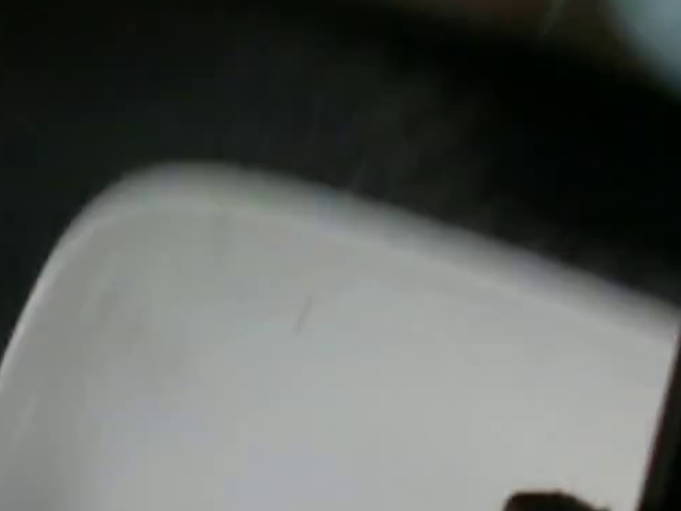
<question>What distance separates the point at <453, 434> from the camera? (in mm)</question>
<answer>299 millimeters.</answer>
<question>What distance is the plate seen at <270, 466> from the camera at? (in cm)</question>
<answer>30 centimeters.</answer>
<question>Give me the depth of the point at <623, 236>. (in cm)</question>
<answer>30 centimeters.</answer>
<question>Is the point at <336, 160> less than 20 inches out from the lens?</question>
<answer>Yes.</answer>
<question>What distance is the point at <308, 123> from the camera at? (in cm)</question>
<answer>30 centimeters.</answer>
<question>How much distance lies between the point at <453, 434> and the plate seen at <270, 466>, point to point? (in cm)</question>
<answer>4 centimeters.</answer>
